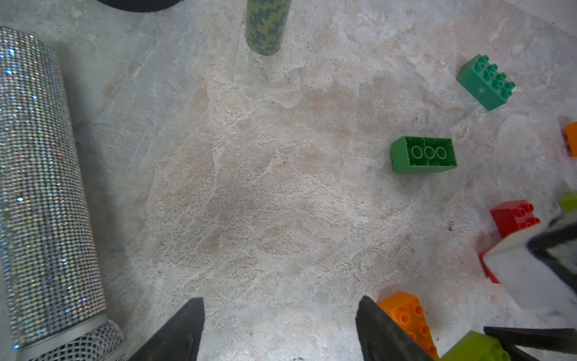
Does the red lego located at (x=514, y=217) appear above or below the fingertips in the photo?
In the photo, the red lego located at (x=514, y=217) is above the fingertips.
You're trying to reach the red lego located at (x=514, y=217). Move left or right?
For the red lego located at (x=514, y=217), it's right.
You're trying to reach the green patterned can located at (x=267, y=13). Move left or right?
For the green patterned can located at (x=267, y=13), it's left.
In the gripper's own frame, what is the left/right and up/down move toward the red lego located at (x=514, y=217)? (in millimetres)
The alignment correction needed for the red lego located at (x=514, y=217) in the gripper's frame is 257 mm right and 38 mm down.
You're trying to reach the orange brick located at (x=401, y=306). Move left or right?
For the orange brick located at (x=401, y=306), it's right.
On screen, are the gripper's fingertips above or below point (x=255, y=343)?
In the picture, the gripper's fingertips are above point (x=255, y=343).
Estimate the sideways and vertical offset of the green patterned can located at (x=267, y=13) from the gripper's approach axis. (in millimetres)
To center the green patterned can located at (x=267, y=13) on the tool axis, the gripper moves 11 mm left and 136 mm up.
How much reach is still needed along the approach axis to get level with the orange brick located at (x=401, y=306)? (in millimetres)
Roughly 50 mm.
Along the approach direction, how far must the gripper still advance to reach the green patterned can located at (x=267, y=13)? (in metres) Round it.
0.15 m in the pointing direction.
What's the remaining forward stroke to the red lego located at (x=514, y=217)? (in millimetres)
Around 122 mm to go.
